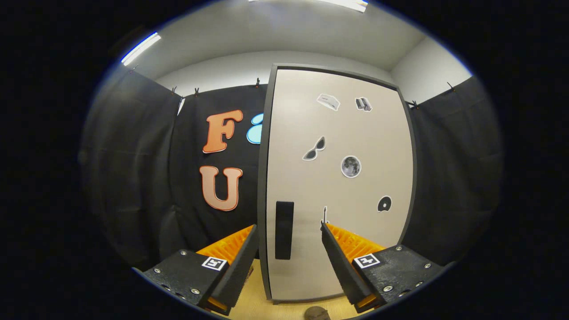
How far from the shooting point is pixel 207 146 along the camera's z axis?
77.5cm

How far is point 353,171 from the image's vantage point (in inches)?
9.91

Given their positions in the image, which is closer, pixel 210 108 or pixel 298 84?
pixel 298 84

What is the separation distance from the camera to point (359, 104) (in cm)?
26.3

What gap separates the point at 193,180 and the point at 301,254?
80.3 centimetres

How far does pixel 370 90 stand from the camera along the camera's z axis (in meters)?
0.267

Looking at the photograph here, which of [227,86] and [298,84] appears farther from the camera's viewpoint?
[227,86]

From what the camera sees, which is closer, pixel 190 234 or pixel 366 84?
pixel 366 84

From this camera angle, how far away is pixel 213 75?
91.4cm

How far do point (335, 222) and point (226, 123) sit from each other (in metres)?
0.825

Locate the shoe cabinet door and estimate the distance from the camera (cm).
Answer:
(337,186), 25.0 cm

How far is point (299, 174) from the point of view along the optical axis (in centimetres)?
25.1

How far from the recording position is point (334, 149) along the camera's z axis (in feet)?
0.837

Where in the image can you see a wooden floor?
(253, 302)

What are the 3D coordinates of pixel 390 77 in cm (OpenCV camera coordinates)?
(135.2, -134.3, 119.1)

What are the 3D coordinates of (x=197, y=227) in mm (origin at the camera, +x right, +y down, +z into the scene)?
(-588, 457, 722)

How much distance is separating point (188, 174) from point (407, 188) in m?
1.028

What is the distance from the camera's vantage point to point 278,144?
10.07 inches

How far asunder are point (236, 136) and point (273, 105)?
57.9 cm
